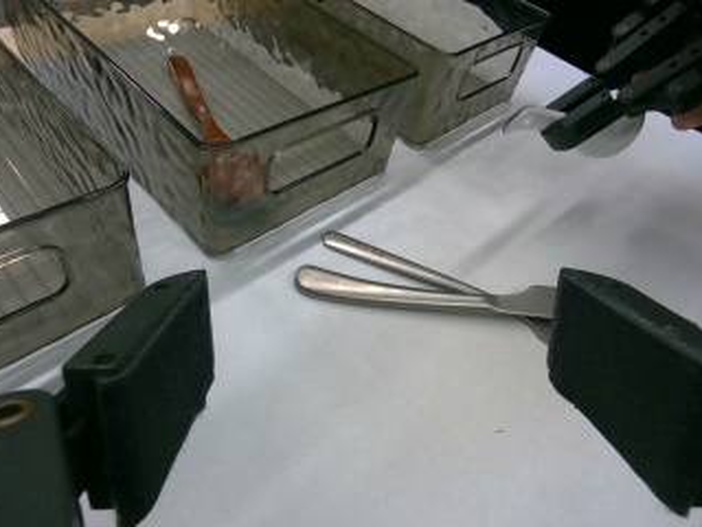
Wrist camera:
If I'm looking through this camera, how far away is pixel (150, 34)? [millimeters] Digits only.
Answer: 404
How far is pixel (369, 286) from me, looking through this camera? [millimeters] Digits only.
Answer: 268
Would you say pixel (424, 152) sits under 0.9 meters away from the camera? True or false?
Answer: true
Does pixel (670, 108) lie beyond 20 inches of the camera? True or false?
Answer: false
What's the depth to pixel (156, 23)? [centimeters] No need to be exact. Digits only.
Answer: 41
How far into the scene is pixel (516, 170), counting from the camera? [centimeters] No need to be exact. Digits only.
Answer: 38
